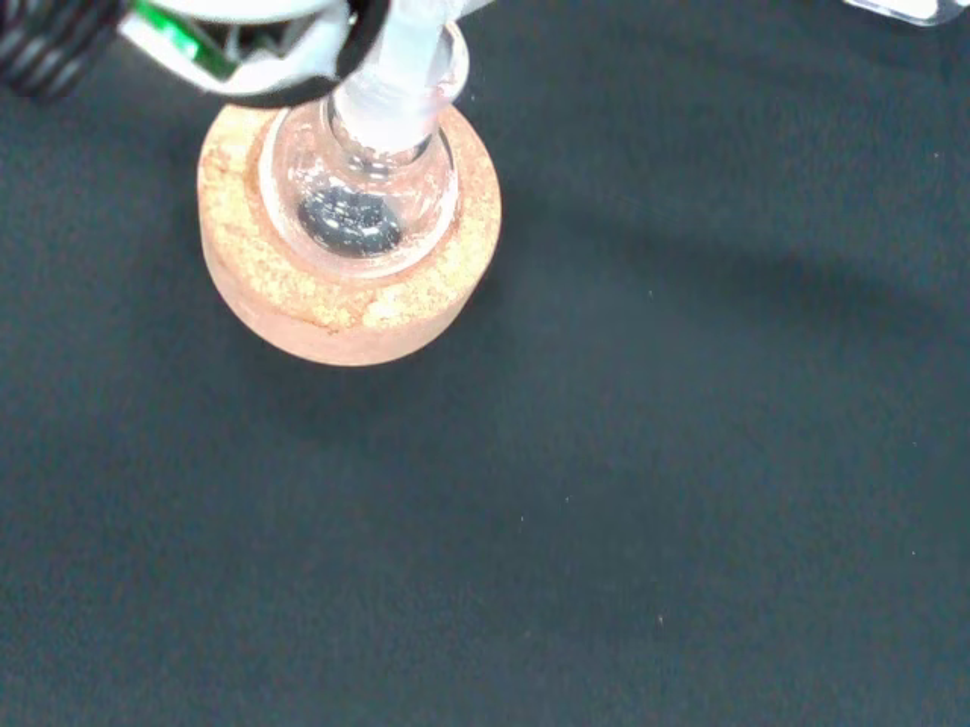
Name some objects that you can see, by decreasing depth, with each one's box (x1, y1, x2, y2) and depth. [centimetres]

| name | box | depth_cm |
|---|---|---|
| cork ring stand | [197, 105, 502, 367] | 23.0 |
| clear glass flask | [259, 0, 468, 279] | 22.4 |

